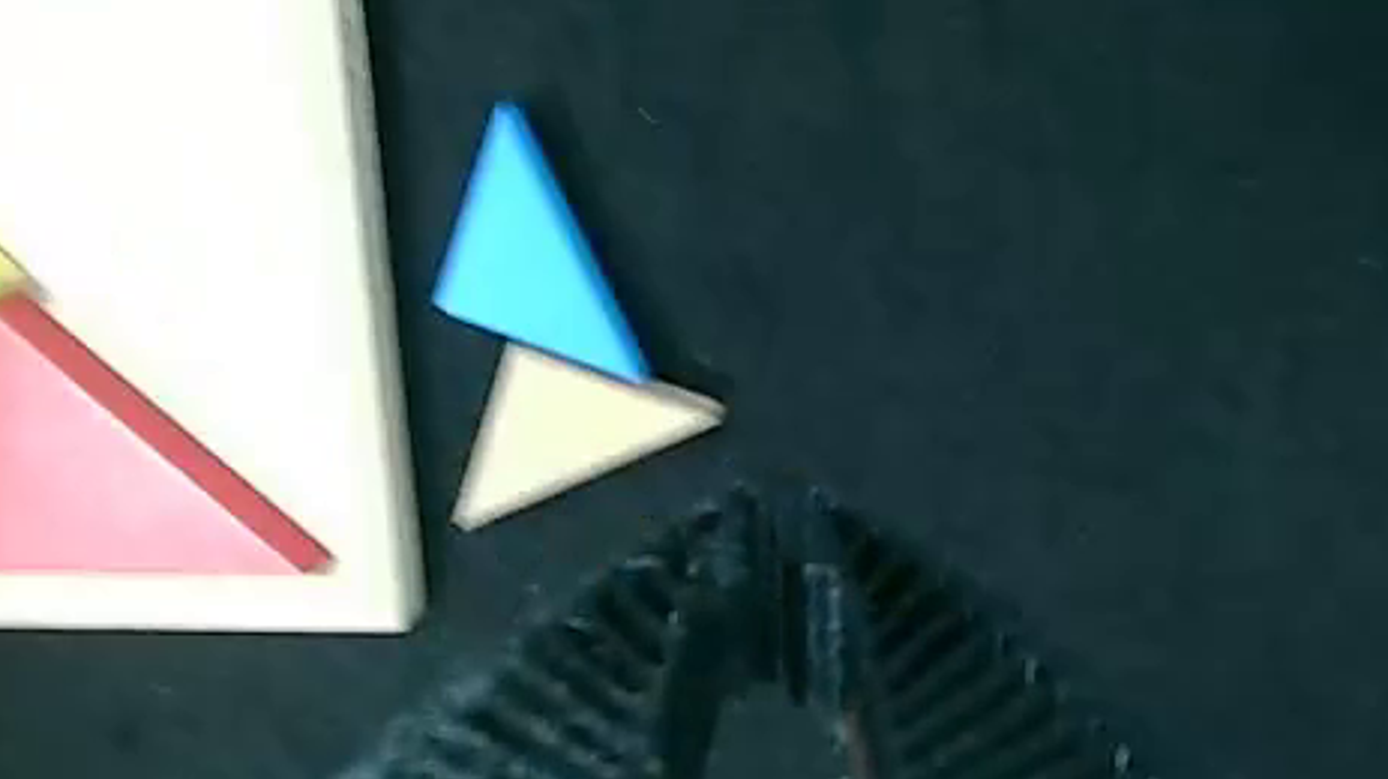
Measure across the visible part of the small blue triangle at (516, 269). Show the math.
Physical span ~ 2.6 cm
Endpoints: (441, 308), (583, 236)
Span in pixels = sqrt((583 - 441)**2 + (308 - 236)**2) = 159 px
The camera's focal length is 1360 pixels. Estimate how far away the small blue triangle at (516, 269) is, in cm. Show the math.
Distance from the camera = focal length * physical span / span in pixels = 1360 * 2.6 / 159 = 22.2 cm
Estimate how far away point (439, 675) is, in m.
0.244
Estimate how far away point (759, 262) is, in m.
0.224
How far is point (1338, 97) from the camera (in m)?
0.214
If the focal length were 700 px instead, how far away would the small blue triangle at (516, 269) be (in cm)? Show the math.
Distance from the camera = focal length * physical span / span in pixels = 700 * 2.6 / 159 = 11.4 cm
